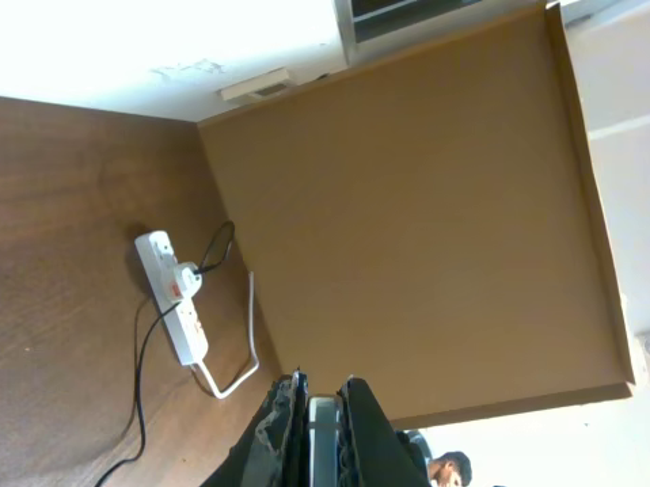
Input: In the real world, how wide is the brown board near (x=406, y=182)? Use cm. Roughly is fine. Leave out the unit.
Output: 76
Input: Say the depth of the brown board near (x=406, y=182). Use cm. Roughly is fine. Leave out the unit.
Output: 96
